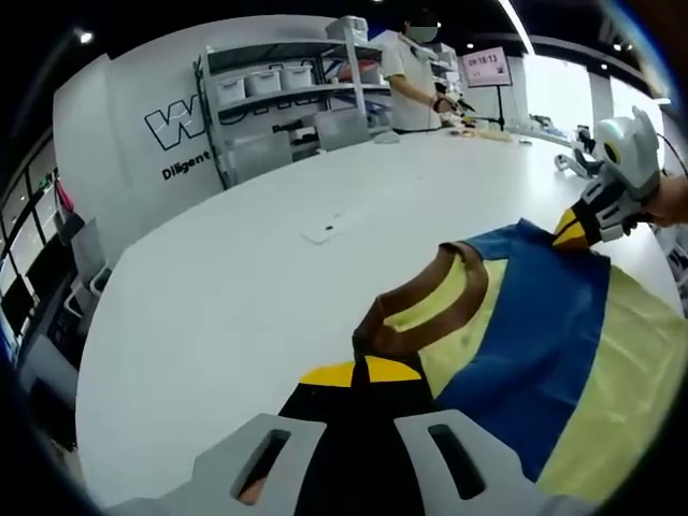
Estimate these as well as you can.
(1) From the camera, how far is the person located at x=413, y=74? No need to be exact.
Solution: 95 cm
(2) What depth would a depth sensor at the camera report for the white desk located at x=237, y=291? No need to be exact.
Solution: 22 cm
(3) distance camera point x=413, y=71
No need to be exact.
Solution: 94 cm
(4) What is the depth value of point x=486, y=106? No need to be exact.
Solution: 285 cm
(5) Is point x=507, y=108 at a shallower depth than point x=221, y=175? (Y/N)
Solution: N
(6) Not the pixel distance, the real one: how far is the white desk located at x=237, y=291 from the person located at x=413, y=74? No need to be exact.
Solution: 138 cm
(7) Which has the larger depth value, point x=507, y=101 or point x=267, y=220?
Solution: point x=507, y=101
